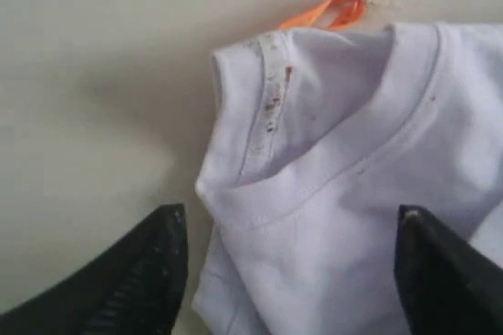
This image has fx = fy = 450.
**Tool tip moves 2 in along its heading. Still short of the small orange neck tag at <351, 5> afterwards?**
yes

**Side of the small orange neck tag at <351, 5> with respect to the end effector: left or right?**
right

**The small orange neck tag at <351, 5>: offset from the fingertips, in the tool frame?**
right by 1.0 in, up by 1.9 in, forward by 4.4 in

